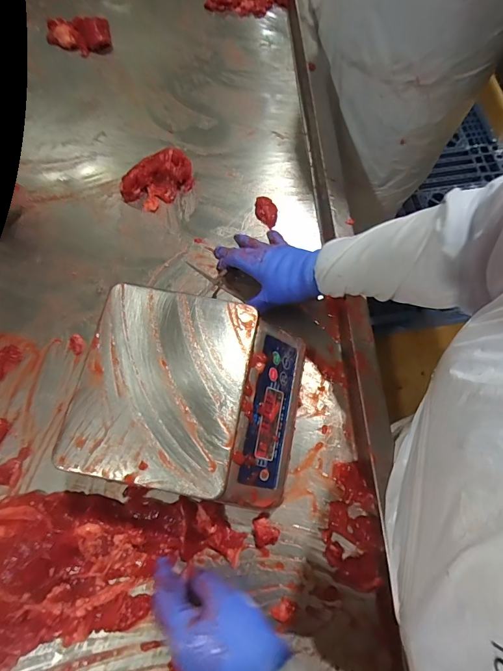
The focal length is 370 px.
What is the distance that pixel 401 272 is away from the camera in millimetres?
403

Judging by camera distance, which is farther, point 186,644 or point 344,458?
point 344,458

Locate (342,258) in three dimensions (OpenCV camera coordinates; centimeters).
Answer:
(11.0, -9.4, 45.0)

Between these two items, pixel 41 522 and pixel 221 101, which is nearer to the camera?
pixel 41 522

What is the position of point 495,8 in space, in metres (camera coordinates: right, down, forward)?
(0.372, -0.499, 0.565)

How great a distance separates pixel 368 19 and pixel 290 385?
635mm

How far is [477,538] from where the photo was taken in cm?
18.8

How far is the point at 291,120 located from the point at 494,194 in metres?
0.508

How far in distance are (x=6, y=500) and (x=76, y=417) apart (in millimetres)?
196

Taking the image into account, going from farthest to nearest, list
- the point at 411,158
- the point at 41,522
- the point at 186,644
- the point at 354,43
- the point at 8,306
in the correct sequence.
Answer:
1. the point at 411,158
2. the point at 354,43
3. the point at 8,306
4. the point at 41,522
5. the point at 186,644

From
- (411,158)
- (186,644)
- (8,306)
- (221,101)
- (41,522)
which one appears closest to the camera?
(186,644)

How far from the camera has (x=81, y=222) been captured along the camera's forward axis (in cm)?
64.8

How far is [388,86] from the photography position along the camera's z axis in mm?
682

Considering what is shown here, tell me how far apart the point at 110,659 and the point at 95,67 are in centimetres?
105.0

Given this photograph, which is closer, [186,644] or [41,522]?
[186,644]

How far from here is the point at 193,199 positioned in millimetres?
654

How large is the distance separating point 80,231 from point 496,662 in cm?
70.7

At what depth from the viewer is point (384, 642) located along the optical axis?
43.4 cm

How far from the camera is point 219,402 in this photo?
41.5 centimetres

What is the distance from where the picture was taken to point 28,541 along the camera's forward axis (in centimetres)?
44.5

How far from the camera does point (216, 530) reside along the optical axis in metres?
0.470

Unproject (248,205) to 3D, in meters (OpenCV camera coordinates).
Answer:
(-0.005, -0.230, 0.654)

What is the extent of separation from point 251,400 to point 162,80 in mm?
723
